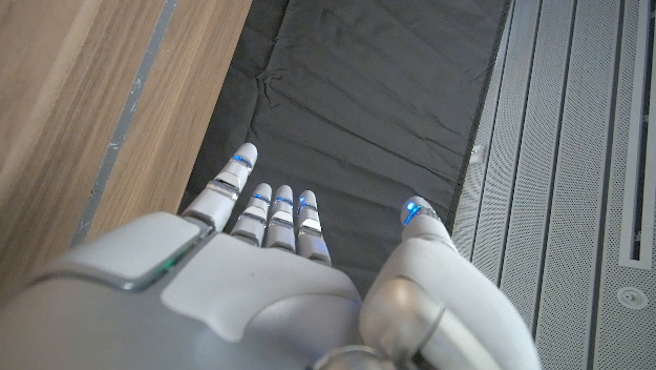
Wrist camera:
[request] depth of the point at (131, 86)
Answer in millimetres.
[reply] The point at (131, 86) sits about 224 mm away.
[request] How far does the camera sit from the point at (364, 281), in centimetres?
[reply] The point at (364, 281) sits about 73.7 cm away.
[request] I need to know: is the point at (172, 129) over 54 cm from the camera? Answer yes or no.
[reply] No
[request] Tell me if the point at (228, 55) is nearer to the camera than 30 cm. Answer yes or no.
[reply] No
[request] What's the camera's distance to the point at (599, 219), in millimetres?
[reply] I'd say 1048 mm.
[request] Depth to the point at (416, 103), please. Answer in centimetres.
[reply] It's roughly 82.0 cm from the lens.
